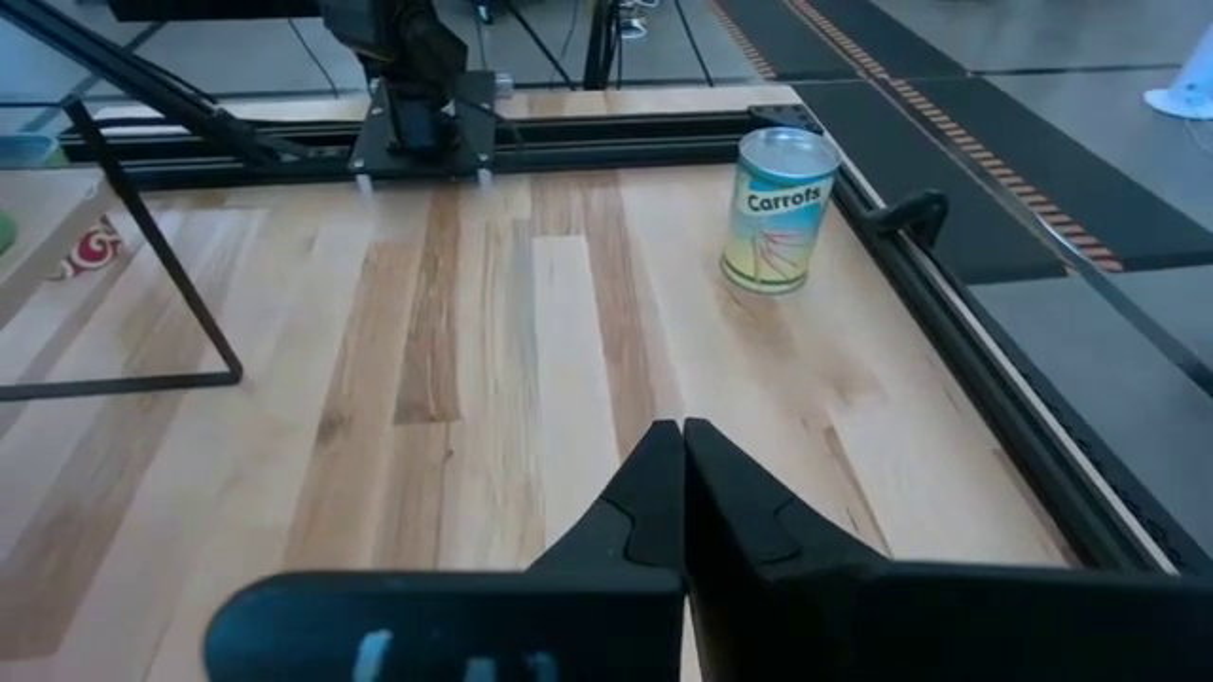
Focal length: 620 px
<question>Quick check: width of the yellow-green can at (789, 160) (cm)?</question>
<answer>Around 6.2 cm.</answer>
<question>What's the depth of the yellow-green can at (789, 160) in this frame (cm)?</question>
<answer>Around 40.8 cm.</answer>
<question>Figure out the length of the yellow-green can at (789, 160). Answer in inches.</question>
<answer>Around 4.6 in.</answer>
